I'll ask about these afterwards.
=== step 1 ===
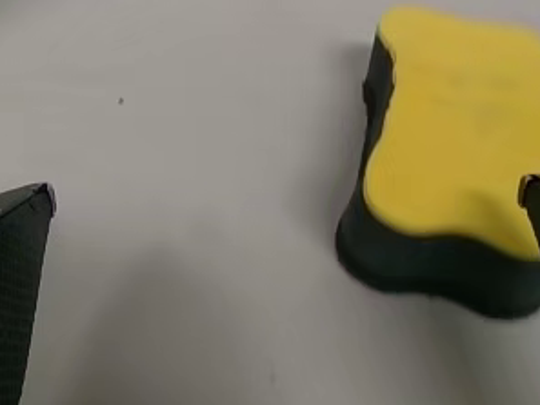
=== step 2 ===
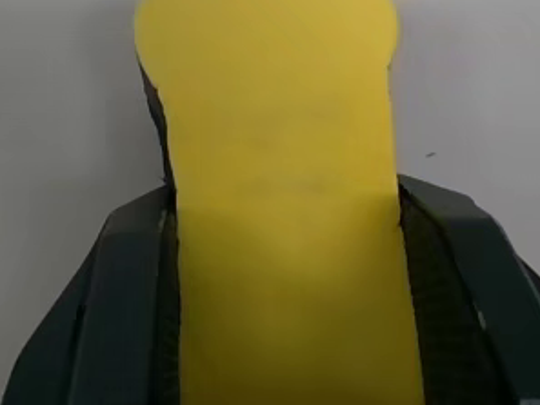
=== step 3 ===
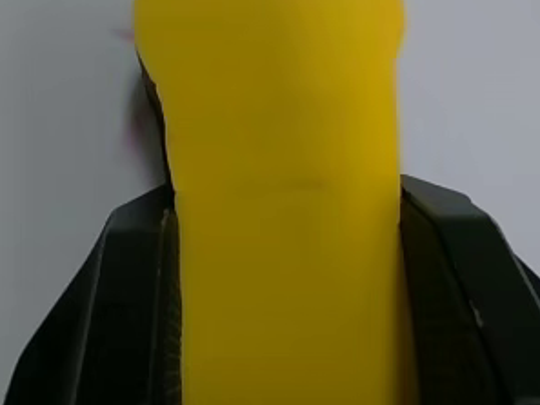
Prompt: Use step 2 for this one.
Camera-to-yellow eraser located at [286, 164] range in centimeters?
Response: 9.0cm

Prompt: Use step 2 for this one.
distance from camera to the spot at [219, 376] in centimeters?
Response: 8.3cm

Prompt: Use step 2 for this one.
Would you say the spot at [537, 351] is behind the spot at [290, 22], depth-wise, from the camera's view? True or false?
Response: false

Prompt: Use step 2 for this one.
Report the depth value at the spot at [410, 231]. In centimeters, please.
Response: 8.7cm

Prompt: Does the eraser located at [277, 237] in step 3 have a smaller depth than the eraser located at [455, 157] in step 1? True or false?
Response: true

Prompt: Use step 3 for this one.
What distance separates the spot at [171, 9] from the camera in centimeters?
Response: 9.3cm

